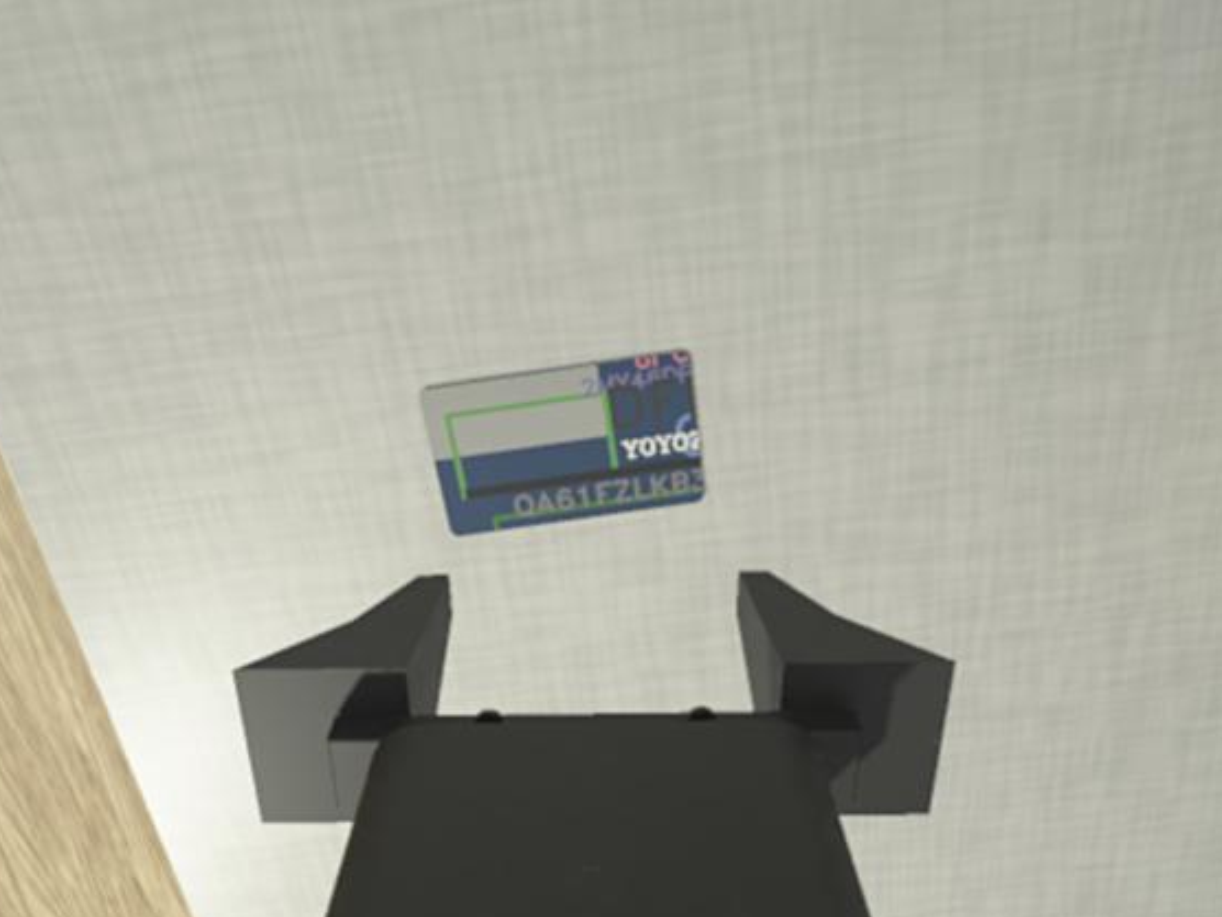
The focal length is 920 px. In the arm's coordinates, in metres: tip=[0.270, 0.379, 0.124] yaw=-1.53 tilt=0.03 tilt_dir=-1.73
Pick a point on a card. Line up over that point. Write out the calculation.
Card: pixel (565, 443)
Where the gripper would land: (582, 406)
Gap right in the picture ≈ -0.006 m
Gap up in the picture ≈ -0.014 m
Picture right, in the arm's axes = (cos(yaw), sin(yaw)) = (cos(-1.53), sin(-1.53)) = (0.041, -0.999)
Picture up, in the arm's axes = (-sin(yaw), cos(yaw)) = (0.999, 0.041)
Move = gap right × picture right + gap up × picture up = -0.006 × (0.041, -0.999) + (-0.014) × (0.999, 0.041) = (-0.014, 0.005) m
Target = tip + move = (0.270, 0.379) + (-0.014, 0.005) = (0.256, 0.384) m
Distance to move = √((-0.014)² + 0.005²) = 0.015 m
Already lined up (within 0.02 m)? 0.015 < 0.02, so yes
